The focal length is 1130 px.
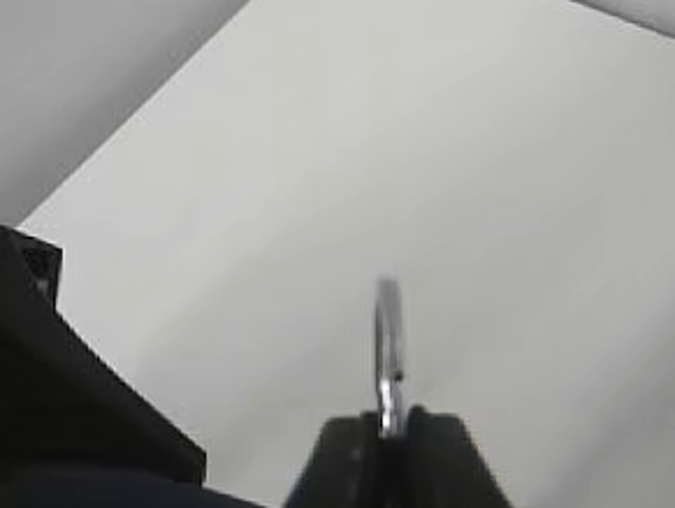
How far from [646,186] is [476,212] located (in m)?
0.091

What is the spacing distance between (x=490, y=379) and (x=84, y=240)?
16.85 inches

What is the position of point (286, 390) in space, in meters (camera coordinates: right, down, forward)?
(-0.024, 0.065, 0.542)

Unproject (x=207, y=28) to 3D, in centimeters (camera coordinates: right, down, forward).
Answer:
(-10.2, -17.8, 90.6)

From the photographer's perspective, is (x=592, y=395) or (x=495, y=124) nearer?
(x=592, y=395)

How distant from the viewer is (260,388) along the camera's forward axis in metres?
0.557

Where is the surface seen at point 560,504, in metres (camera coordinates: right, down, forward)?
(0.078, 0.088, 0.395)

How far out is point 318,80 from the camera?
2.400 ft

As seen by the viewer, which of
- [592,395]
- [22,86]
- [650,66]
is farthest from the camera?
[22,86]

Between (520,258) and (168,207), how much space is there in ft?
1.070

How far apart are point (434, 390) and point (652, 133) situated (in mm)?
147

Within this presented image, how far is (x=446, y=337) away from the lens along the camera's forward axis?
49.2 cm

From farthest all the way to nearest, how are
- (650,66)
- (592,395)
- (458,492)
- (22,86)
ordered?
1. (22,86)
2. (650,66)
3. (592,395)
4. (458,492)

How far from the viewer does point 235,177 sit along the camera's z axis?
0.721 m

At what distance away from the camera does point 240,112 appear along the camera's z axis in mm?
776

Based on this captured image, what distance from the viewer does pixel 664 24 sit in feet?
1.775

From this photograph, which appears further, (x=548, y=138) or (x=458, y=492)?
(x=548, y=138)

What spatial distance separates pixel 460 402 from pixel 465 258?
8.2cm

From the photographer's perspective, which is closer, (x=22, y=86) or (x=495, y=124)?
(x=495, y=124)

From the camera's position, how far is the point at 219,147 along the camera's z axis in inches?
30.06

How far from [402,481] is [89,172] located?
812mm

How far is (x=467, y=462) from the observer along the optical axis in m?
0.104

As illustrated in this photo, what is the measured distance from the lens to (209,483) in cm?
53.6
